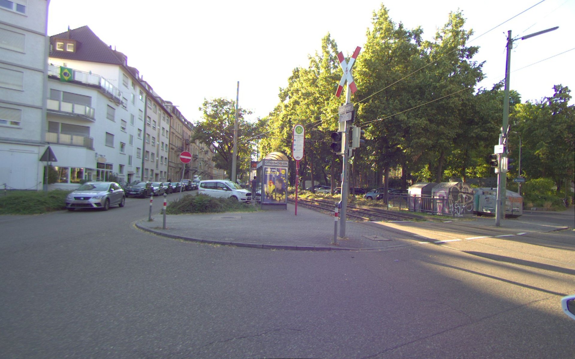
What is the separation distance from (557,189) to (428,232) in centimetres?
4286

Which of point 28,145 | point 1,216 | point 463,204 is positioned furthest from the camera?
point 28,145

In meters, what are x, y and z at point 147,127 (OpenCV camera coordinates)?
(-23.43, -8.54, 48.56)

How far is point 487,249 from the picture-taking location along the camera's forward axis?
7.08m

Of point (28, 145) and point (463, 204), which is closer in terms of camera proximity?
point (463, 204)

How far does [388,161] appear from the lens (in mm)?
23002

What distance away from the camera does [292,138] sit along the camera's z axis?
13182 millimetres

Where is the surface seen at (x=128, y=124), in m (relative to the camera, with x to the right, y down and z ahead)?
(-22.18, -7.60, 40.70)

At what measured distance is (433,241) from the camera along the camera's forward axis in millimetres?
7718

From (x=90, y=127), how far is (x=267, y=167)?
24590 mm

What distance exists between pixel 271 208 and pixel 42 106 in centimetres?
2305

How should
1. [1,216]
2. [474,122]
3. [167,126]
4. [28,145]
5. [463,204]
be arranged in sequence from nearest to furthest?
[1,216]
[463,204]
[474,122]
[28,145]
[167,126]

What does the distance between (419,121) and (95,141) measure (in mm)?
31156

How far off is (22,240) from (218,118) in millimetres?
33005

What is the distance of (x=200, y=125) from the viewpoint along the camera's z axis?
3558 cm

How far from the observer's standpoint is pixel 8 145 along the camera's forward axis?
76.0ft

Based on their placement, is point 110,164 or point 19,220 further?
point 110,164

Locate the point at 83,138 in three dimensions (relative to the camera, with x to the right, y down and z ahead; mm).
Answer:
(-20045, -3997, 28608)

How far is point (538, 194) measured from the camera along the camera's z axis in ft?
95.9

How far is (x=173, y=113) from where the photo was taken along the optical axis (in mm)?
66402

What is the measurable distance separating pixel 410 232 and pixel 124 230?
8.34 m

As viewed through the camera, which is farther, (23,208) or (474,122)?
(474,122)

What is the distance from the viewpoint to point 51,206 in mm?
14134
